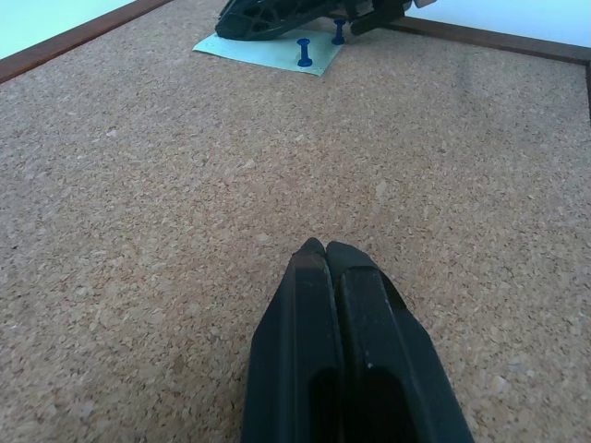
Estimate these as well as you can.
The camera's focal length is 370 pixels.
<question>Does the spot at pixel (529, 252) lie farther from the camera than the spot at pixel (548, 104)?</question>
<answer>no</answer>
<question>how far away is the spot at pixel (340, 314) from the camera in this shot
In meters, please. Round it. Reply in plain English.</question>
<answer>Roughly 0.07 meters.</answer>
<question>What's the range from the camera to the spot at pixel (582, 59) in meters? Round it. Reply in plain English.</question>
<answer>0.19 meters from the camera.</answer>
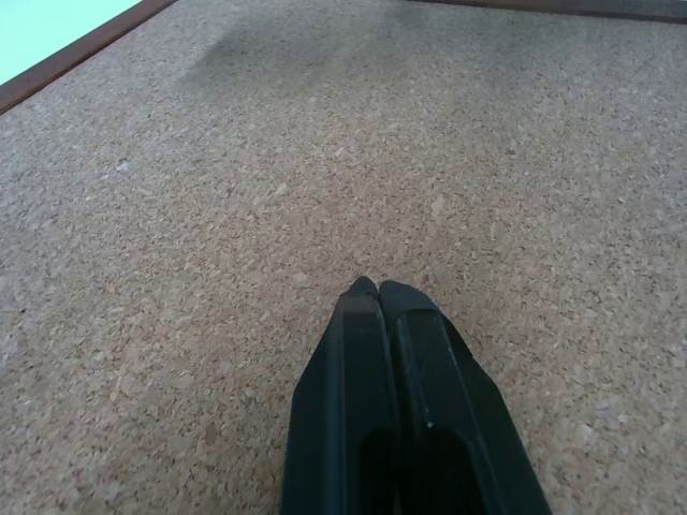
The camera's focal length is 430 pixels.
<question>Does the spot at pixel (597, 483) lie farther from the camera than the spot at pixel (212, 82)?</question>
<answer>no</answer>
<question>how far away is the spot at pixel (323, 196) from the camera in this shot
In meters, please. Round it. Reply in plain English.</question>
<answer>Roughly 0.13 meters.</answer>
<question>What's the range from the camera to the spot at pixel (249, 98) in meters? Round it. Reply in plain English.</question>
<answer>0.17 meters from the camera.</answer>
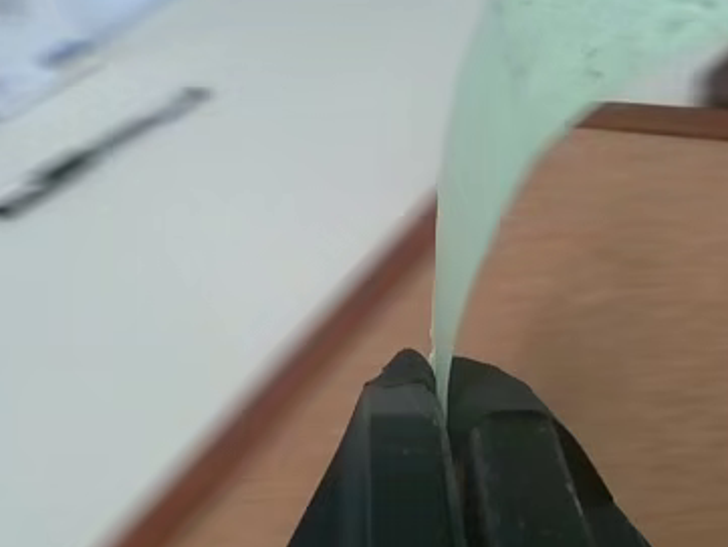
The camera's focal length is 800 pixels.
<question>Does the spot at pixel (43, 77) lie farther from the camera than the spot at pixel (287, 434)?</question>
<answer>yes</answer>
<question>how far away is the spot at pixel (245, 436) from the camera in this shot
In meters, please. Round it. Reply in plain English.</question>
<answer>Roughly 0.24 meters.</answer>
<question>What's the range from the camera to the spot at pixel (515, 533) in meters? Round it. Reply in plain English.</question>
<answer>0.06 meters from the camera.</answer>
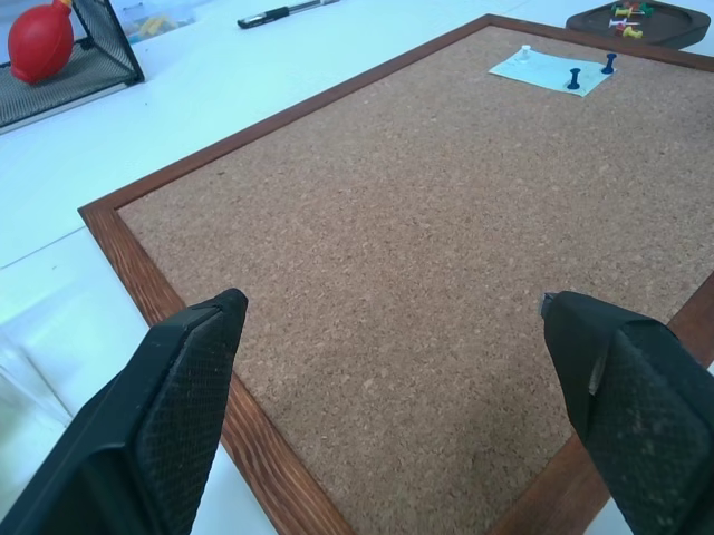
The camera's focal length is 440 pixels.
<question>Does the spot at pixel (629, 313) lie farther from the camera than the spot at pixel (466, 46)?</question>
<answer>no</answer>
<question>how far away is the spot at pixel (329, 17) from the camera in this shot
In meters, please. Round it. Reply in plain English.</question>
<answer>Roughly 0.51 meters.</answer>
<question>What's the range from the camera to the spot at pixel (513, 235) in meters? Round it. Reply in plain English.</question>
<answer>0.21 meters from the camera.</answer>
